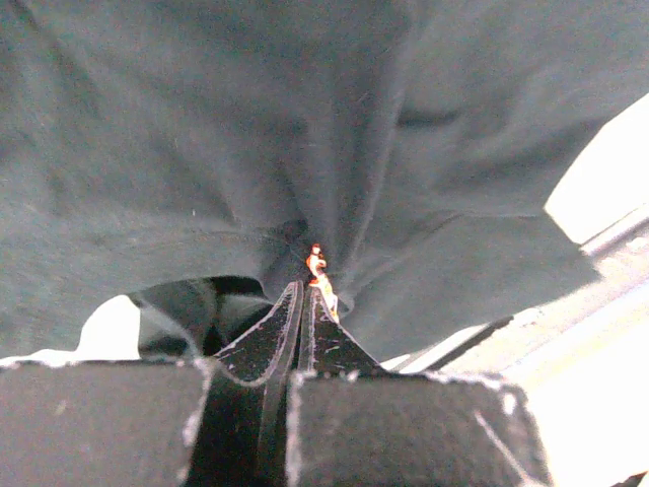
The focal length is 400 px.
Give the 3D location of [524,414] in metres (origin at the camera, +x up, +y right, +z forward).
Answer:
(-0.013, 0.016, 0.032)

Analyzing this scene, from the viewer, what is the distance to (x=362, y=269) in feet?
0.755

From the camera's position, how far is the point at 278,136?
0.177 metres

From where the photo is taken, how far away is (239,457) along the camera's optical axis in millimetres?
50

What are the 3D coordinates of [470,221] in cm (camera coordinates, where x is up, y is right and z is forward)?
(1.5, 8.9, 23.9)

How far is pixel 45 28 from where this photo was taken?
0.130 meters

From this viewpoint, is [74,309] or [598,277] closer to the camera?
[74,309]

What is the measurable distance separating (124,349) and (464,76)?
0.240m

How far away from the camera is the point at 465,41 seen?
17.4cm

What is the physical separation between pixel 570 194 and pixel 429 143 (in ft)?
0.397

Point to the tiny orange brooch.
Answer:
[316,266]

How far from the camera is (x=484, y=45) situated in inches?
6.93

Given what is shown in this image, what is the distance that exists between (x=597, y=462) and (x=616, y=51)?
608 mm

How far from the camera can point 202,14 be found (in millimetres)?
143

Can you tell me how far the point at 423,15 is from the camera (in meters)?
0.165

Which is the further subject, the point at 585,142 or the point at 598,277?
the point at 598,277

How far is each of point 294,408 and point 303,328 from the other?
0.068m

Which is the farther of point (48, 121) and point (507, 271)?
point (507, 271)
